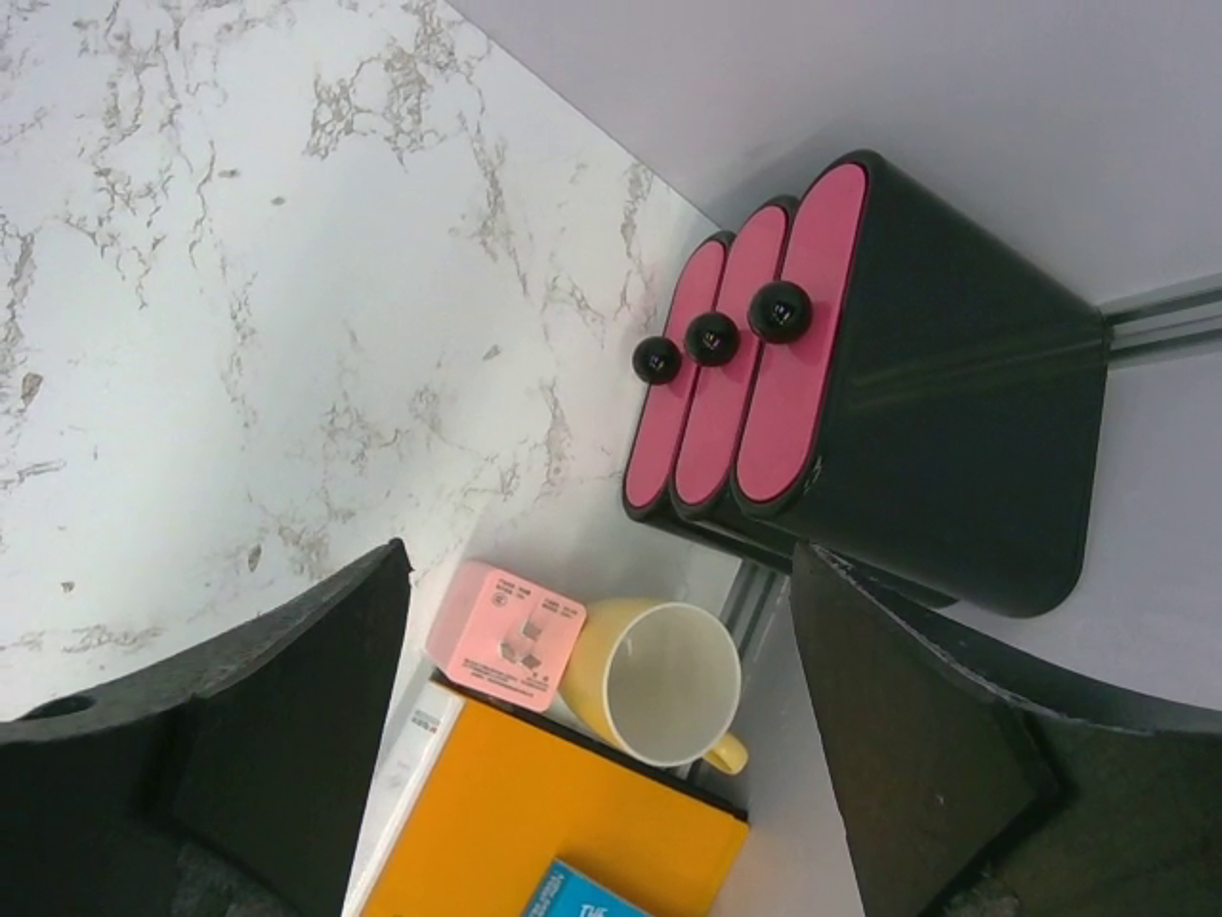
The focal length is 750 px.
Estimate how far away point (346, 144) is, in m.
0.425
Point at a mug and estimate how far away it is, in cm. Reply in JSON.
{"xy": [652, 679], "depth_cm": 41.9}
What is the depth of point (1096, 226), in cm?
39.2
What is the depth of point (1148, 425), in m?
0.406
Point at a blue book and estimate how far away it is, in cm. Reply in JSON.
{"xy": [562, 883], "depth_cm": 41.5}
